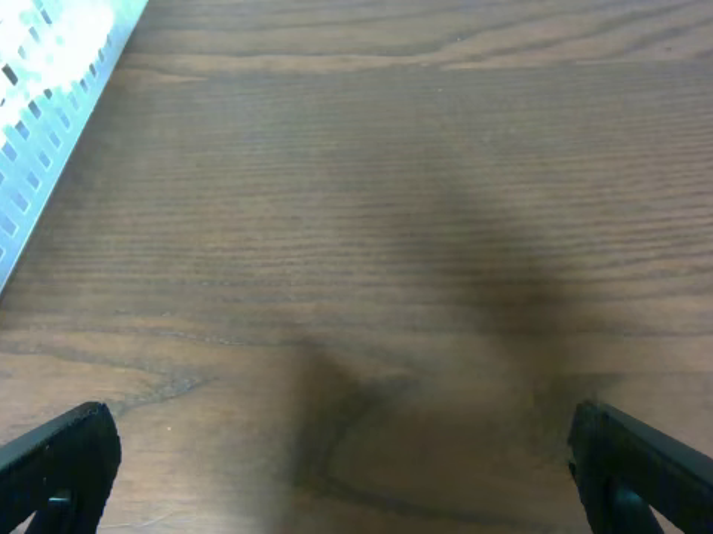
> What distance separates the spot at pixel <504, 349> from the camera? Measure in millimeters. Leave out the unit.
195
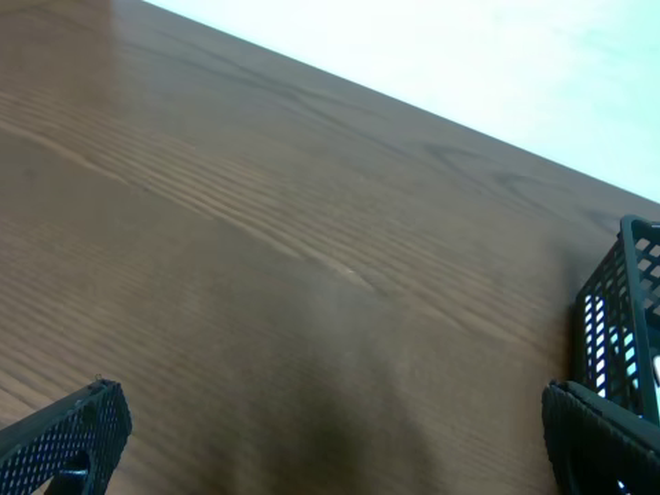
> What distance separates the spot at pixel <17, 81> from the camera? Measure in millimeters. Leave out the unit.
426
